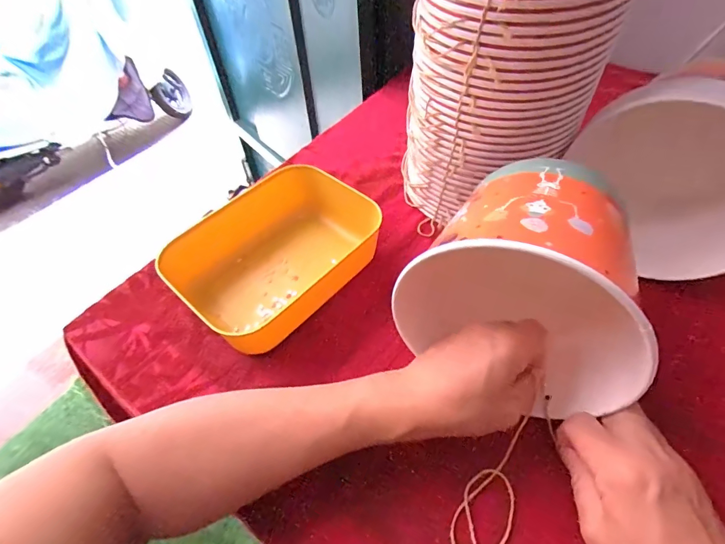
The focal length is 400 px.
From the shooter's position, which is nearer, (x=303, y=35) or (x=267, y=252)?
(x=267, y=252)

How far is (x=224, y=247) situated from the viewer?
1.348 ft

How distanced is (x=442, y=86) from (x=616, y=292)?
0.219 meters

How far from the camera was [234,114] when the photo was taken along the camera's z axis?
1.298 m

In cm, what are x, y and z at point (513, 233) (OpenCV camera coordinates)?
(8.8, -2.2, 23.2)

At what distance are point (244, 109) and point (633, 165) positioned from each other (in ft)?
3.456

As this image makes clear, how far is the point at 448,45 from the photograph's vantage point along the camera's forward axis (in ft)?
1.004

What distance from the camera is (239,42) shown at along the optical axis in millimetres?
1030

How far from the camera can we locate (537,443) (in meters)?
0.298

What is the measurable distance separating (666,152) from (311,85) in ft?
2.075

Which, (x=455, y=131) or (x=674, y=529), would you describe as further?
(x=455, y=131)

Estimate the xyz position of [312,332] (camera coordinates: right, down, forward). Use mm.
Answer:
(-48, 58, 381)

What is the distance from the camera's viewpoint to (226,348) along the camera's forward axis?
14.07 inches

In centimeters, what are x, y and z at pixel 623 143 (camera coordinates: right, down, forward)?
(32.3, -15.9, 49.4)

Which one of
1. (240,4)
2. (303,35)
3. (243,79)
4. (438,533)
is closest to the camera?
(438,533)

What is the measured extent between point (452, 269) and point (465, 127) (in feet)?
0.404

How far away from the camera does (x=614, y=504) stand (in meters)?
0.228

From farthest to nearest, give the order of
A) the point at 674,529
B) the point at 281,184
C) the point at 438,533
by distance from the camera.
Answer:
the point at 281,184
the point at 438,533
the point at 674,529

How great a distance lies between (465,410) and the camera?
0.856 ft

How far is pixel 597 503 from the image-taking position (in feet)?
0.781

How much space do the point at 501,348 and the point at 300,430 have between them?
143 millimetres

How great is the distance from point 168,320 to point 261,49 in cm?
79.3

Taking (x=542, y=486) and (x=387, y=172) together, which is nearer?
(x=542, y=486)
